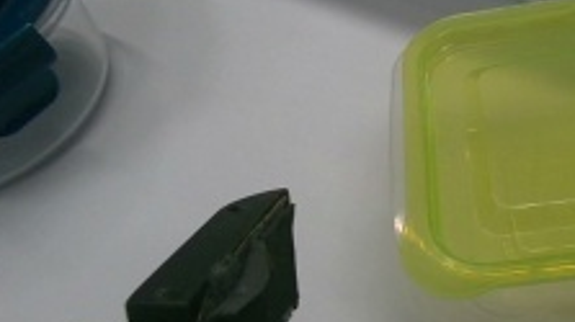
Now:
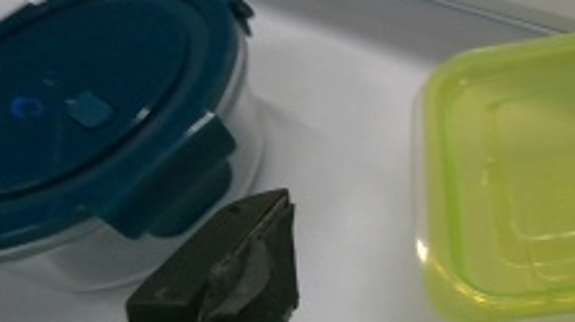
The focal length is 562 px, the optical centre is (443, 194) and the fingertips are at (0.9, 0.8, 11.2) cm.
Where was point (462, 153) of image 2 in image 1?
[443, 122]
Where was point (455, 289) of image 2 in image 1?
[432, 260]
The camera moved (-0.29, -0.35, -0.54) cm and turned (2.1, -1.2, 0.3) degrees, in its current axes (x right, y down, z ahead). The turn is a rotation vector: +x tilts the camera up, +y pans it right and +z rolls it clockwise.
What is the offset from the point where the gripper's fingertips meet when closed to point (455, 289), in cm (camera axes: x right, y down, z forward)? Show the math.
In image 1: (432, 260)
Lens distortion: small
Without the rotation = (432, 260) rotated by (-2.1, 1.2, -0.3) degrees = (444, 281)
Shift in x = 444 - 455 = -11 px
Pixels from centre = 444 - 443 = 1 px
Depth = (focal length * move right - pixels from centre * move ahead) / shift = (562 * (-0.29) - 1 * (-0.54)) / (-11) = (-162.98 - (-0.54)) / (-11) = -162.44 / (-11) = 14.8 cm
Right of the camera = (x - centre x) * depth / focal length = (455 - 443) * 14.8 / 562 = 0.3 cm
Down from the camera = (y - centre y) * depth / focal length = (289 - 194) * 14.8 / 562 = 2.5 cm
From the fingertips = (right, down, depth) - fingertips = (0.3, 2.5, 14.8) - (0.9, 0.8, 11.2) = (-0.6, 1.7, 3.6) cm
Would closing now pinch that exact spot? no
